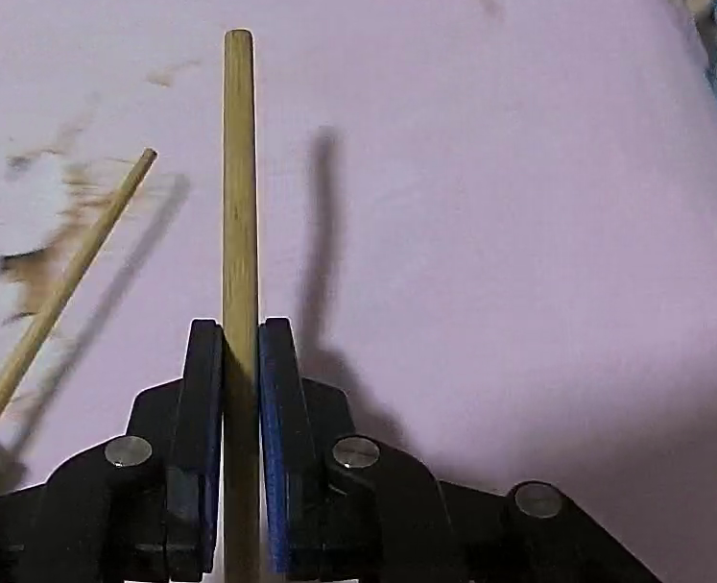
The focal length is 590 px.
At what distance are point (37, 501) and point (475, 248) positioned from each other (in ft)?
0.382

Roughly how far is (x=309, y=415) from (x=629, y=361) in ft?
0.246

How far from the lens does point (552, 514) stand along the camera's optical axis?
0.074 meters

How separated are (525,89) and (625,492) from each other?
11.6cm

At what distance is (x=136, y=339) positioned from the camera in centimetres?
16.9

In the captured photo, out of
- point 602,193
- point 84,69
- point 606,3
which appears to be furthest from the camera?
point 84,69

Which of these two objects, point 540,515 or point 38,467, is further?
point 38,467

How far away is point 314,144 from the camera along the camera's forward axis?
18.3 cm

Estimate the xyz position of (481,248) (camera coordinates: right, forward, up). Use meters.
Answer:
(0.032, 0.150, 0.010)

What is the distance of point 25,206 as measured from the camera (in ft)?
0.693

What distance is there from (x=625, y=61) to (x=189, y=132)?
0.155m

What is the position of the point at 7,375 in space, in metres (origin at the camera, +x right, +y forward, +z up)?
(-0.103, 0.155, -0.029)

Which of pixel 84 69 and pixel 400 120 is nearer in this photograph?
pixel 400 120

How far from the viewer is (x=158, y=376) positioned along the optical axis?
160 millimetres

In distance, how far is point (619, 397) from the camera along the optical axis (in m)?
0.122

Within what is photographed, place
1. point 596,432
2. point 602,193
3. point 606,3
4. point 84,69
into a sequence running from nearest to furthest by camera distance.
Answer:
point 596,432 → point 602,193 → point 606,3 → point 84,69

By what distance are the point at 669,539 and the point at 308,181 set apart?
0.140 m

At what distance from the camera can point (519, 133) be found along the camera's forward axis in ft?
0.529

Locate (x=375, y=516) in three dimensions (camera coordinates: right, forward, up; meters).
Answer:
(0.003, 0.077, -0.031)

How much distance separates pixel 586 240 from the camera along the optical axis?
0.141 m

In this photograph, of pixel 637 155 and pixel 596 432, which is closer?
pixel 596 432

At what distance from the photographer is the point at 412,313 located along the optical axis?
14.7cm

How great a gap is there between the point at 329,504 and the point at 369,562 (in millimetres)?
11
